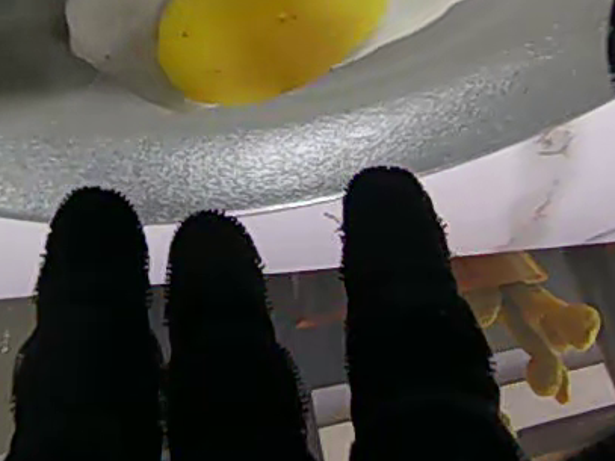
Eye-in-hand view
How much distance separates the camera from pixel (573, 300)?
Options: 36 in | 89 in | 57 in | 23 in
23 in
How much farther into the scene does pixel (451, 203) lie than pixel (234, 126)?
Options: 9 in | 6 in | 12 in
6 in
How far away does pixel (222, 188) sit from the point where this was shot?
Options: 8 in | 13 in | 6 in | 19 in
8 in
Tell me the distance between pixel (380, 27) and pixel (573, 300).
Options: 18 in | 12 in
18 in
